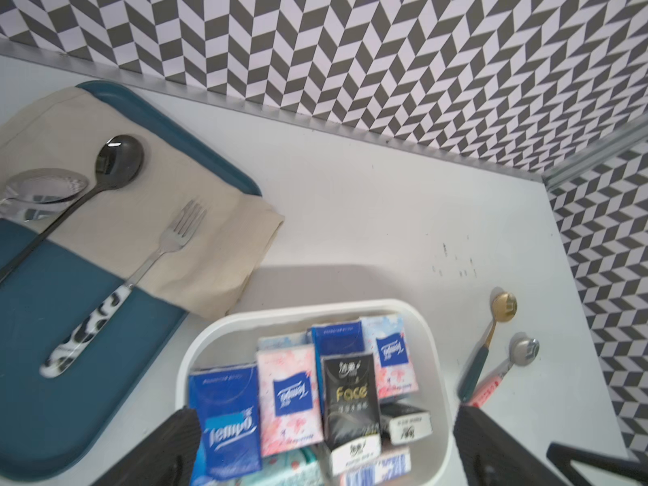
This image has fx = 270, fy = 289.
### Which side would I find the blue tray at x=7, y=378 on relative to my fingers, left or right?
Left

### In the direction the gripper is pointing, how far off is the blue tray at x=7, y=378?
8.9 cm

